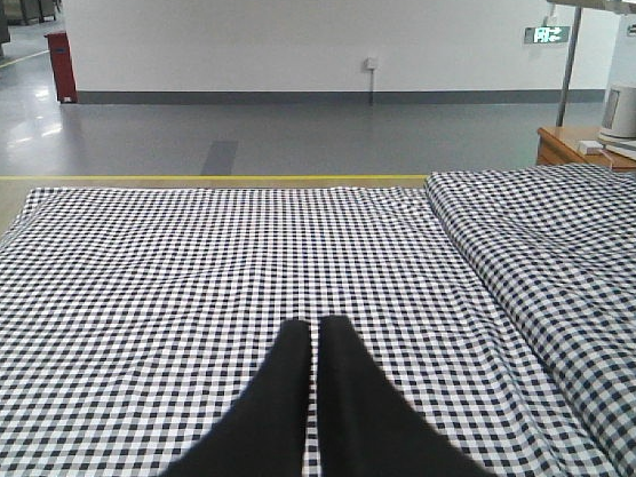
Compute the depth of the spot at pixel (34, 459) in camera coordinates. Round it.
Roughly 68 cm from the viewpoint.
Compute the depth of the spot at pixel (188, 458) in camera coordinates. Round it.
Roughly 7 cm from the viewpoint.
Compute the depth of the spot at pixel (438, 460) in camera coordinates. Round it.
Roughly 7 cm from the viewpoint.
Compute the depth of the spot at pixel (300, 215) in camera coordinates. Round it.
Roughly 136 cm from the viewpoint.
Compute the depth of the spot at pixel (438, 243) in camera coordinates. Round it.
Roughly 122 cm from the viewpoint.
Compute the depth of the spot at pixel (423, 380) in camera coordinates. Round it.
Roughly 82 cm from the viewpoint.
